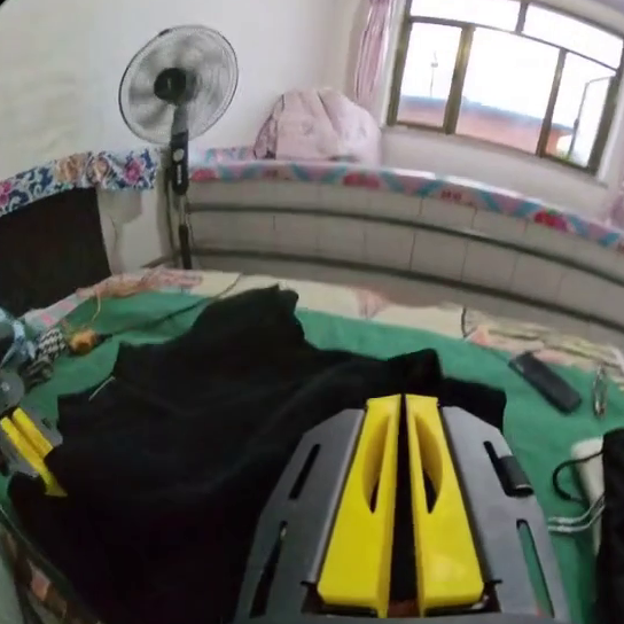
Query: How do pixel (591, 367) and pixel (618, 220) compare, which is closer to the camera?
Result: Pixel (591, 367) is nearer.
Query: Quick one: how much further out is pixel (166, 221) than pixel (377, 285)?
Result: Around 0.4m deeper.
Query: Between pixel (369, 349) and pixel (617, 193), what's closest to the camera?
Result: Pixel (369, 349) is nearer the lens.
Query: Quick one: depth of pixel (311, 330)?
Result: Around 0.8m.
Query: How much distance lies between pixel (311, 330) and pixel (617, 193), point to point?
Result: Approximately 3.6m.
